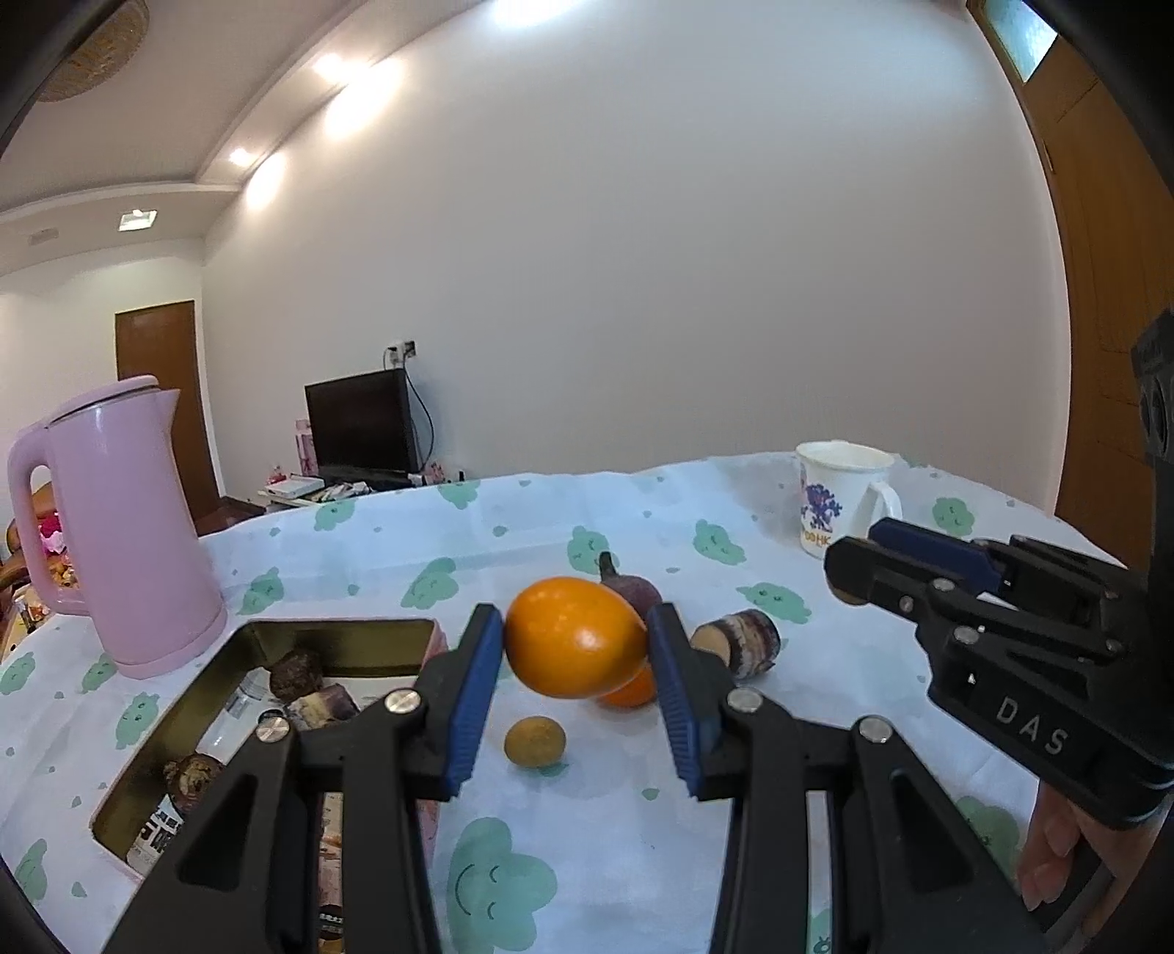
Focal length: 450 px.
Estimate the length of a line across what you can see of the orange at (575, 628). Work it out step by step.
True size ≈ 3.2 cm
Edges: (575, 578), (575, 698)
Apparent size = 698 − 578 = 120 px
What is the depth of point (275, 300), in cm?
212.5
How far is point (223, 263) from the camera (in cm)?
239.4
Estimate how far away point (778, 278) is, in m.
1.075
